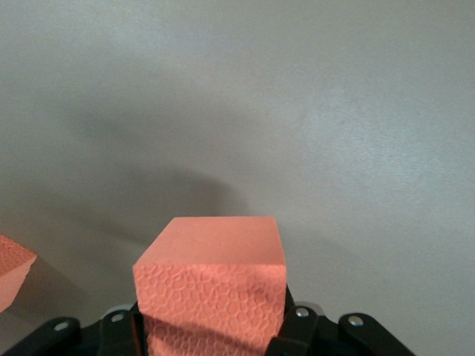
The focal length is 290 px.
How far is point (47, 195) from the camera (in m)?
0.242
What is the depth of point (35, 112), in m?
0.230
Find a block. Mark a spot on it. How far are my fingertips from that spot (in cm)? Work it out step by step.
Where the fingertips would meet: at (220, 283), depth ≈ 16.4 cm
Block: at (210, 278), depth ≈ 10.6 cm
Ahead = object depth − fingertip depth = 10.6 − 16.4 = -5.8 cm
Right of the fingertips ≈ 0.0 cm
Down from the fingertips ≈ -2.3 cm
Distance = √(ahead² + right² + down²) = √((-5.8)² + 0.0² + (-2.3)²) = 6.2 cm
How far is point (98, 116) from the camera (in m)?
0.228
